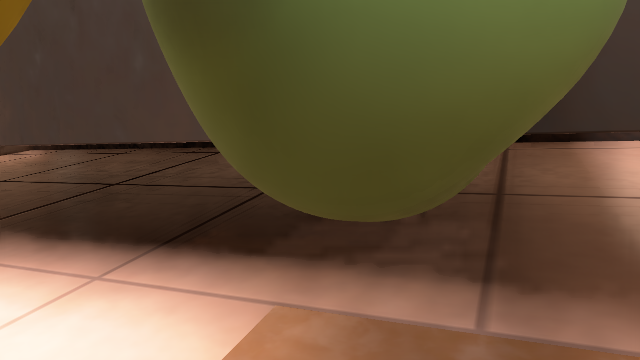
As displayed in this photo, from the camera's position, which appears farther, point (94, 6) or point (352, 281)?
point (352, 281)

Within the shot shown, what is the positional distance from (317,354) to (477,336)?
0.13 m

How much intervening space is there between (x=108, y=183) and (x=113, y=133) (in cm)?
105.8

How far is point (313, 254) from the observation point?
0.71m

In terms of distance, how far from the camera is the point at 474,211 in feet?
2.82

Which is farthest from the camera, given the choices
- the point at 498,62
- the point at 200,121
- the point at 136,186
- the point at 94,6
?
the point at 136,186

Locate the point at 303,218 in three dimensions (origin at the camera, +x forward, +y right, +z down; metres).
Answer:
(0.901, -0.033, 0.076)

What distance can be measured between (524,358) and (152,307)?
0.44 m

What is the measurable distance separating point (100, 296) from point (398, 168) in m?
0.61

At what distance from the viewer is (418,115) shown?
124 mm

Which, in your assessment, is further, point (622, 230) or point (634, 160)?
point (634, 160)

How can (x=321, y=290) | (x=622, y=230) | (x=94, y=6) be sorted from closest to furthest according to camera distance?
(x=94, y=6), (x=321, y=290), (x=622, y=230)

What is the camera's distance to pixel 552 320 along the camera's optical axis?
18.91 inches

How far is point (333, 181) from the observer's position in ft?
0.48

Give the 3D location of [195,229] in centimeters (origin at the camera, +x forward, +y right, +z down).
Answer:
(88.6, -24.3, 9.7)

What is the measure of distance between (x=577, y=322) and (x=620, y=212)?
41.7cm

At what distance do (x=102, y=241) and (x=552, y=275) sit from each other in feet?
2.50

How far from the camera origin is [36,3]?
0.46m

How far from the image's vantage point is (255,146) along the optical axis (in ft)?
0.48

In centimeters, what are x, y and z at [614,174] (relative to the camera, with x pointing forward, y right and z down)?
(104.1, 67.6, -1.3)

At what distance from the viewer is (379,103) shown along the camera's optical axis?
12.1cm

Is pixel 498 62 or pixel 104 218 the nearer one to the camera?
pixel 498 62

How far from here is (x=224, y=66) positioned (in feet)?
0.43
